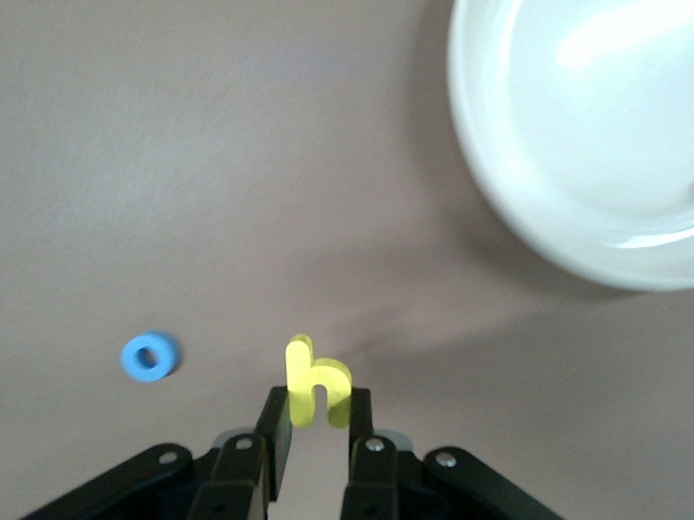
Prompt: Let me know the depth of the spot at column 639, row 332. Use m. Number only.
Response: 0.213

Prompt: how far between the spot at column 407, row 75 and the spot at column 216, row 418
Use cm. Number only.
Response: 19.8

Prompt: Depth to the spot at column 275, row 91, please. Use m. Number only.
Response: 0.198

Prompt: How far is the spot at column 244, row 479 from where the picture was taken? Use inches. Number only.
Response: 4.0

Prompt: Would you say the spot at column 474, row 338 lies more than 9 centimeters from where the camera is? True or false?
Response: true

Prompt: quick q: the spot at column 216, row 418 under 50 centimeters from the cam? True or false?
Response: true

